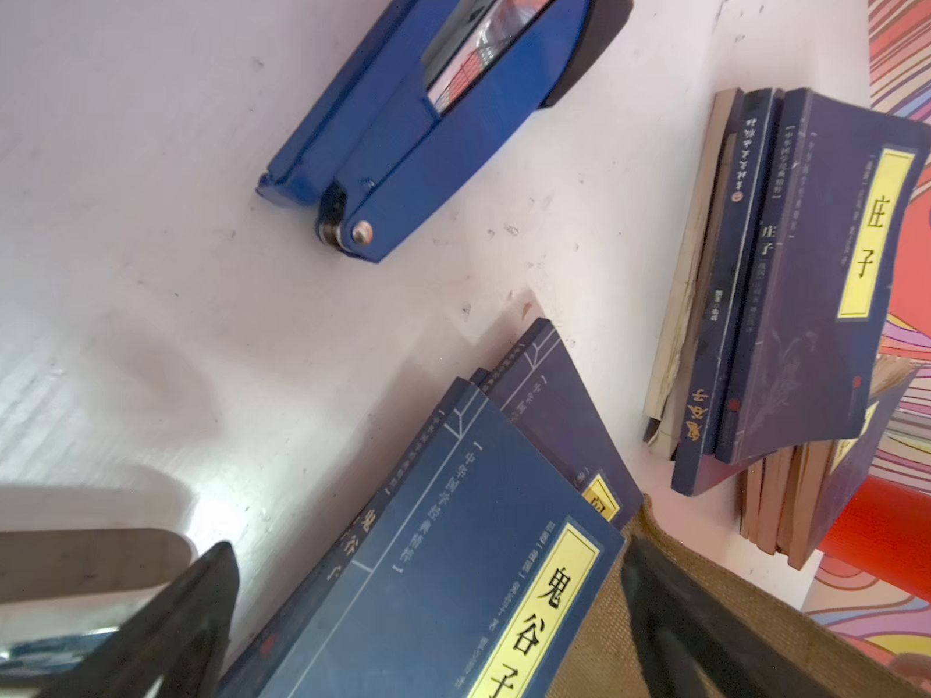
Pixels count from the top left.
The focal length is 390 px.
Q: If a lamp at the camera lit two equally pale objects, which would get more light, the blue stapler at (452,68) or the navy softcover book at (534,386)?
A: The blue stapler
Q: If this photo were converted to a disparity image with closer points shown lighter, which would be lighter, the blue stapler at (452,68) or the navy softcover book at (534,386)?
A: The blue stapler
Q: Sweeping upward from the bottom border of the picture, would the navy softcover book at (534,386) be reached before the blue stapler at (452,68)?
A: Yes
